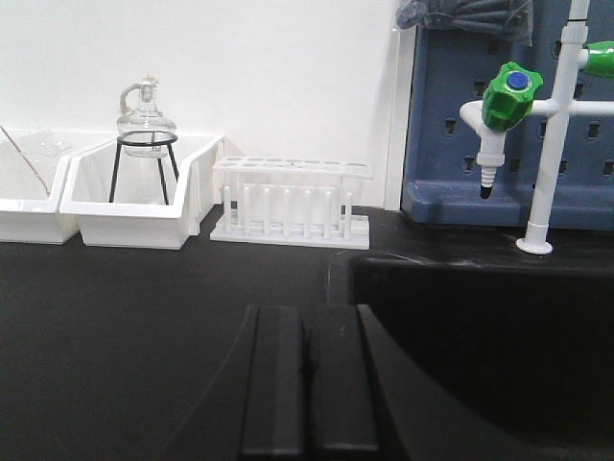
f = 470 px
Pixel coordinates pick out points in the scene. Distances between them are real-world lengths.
The direct distance between pixel (392, 382) and pixel (171, 108) works out to 784mm.
The distance from the camera to pixel (171, 108) is 801mm.
Relative to the camera, pixel (392, 382) sits at a depth of 83mm.
Measured from the camera, pixel (23, 30) is 768mm away.
From where the picture was taken, pixel (558, 122) is about 591mm away.
From the viewpoint of this photo, pixel (393, 295) is 663mm away.
